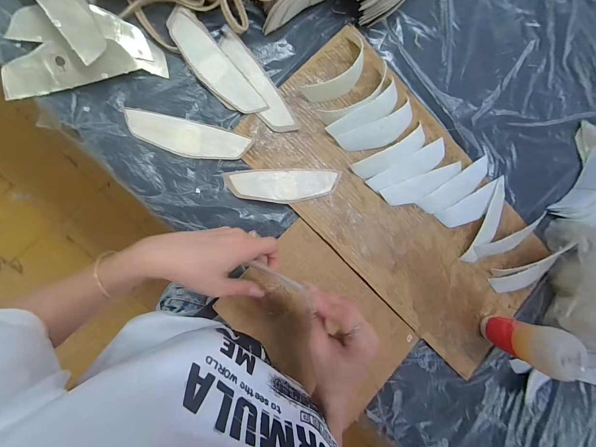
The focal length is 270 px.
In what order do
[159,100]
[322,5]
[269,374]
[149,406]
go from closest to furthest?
[149,406] → [269,374] → [159,100] → [322,5]

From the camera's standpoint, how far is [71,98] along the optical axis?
36.2 centimetres

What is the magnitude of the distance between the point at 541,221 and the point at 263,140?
53.6 cm

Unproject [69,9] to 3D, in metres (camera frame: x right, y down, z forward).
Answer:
(-0.281, -0.263, 0.329)

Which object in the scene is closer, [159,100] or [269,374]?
[269,374]

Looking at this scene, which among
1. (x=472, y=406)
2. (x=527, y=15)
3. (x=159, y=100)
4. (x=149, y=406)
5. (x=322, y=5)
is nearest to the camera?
(x=149, y=406)

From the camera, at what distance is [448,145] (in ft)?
1.553

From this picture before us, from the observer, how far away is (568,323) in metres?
0.462

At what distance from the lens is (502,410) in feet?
1.597

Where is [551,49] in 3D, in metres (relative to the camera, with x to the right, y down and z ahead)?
(0.506, -0.348, 0.538)

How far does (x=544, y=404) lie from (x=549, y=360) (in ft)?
0.712

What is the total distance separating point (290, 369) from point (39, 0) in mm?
567

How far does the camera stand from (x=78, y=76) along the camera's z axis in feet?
1.149

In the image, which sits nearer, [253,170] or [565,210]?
[253,170]

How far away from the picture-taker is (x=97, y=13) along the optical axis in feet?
1.132

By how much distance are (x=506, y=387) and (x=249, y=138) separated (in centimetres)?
61.5

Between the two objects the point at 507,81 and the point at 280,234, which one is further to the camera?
the point at 507,81

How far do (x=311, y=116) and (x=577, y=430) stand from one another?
74.8cm

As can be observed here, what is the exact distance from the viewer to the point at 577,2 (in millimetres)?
551

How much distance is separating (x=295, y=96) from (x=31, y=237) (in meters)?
1.160

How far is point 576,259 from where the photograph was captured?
465 mm

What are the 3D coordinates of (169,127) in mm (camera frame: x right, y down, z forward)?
(-185, -139, 389)

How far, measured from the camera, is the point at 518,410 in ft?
1.634
